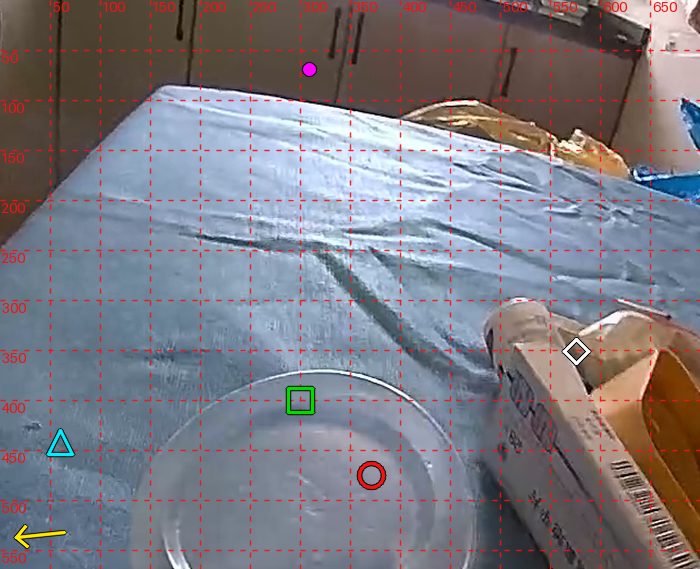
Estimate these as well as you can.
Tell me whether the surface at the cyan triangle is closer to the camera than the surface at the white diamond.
yes
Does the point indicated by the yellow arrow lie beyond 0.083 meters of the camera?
yes
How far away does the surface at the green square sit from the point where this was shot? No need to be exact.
approximately 0.10 meters
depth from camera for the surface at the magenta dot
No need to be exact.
approximately 1.58 meters
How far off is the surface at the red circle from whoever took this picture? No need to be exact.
approximately 0.09 meters
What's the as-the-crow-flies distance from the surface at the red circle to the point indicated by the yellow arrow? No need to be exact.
approximately 0.12 meters
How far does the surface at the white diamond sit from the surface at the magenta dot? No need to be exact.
approximately 1.44 meters
